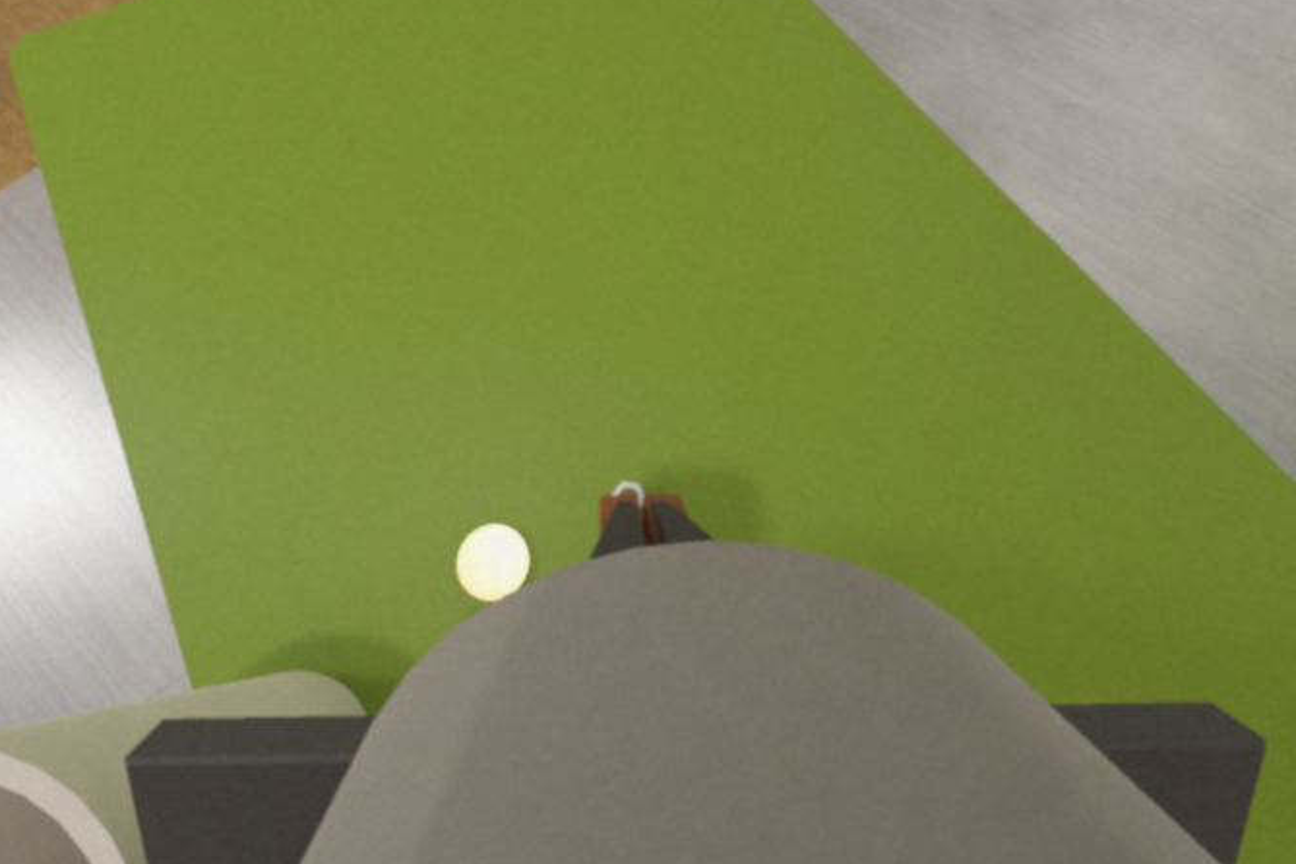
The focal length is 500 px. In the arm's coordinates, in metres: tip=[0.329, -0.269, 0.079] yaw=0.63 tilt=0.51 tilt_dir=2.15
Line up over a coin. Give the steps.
Coin: pixel (493, 562)
Where the gripper would land: (628, 531)
Error right in the picture ≈ -0.043 m
Error up in the picture ≈ -0.008 m
Picture right, in the arm's axes = (cos(yaw), sin(yaw)) = (cos(0.63), sin(0.63)) = (0.808, 0.589)
Picture up, in the arm's axes = (-sin(yaw), cos(yaw)) = (-0.589, 0.808)
Move = error right · picture right + error up · picture up = -0.043 · (0.808, 0.589) + (-0.008) · (-0.589, 0.808) = (-0.030, -0.032) m
Goal = tip + move = (0.329, -0.269) + (-0.030, -0.032) = (0.299, -0.301) m
Distance to move = √((-0.030)² + (-0.032)²) = 0.044 m
Lined up to begin with (within 0.02 m)? 0.044 ≥ 0.02, so no
